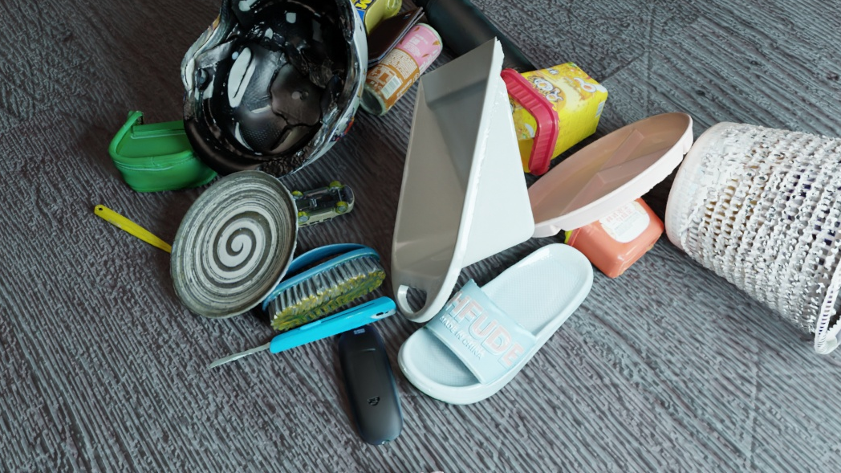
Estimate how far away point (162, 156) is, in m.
0.945
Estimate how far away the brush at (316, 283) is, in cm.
84.2
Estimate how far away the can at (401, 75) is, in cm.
103.8
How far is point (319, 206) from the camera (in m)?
0.901
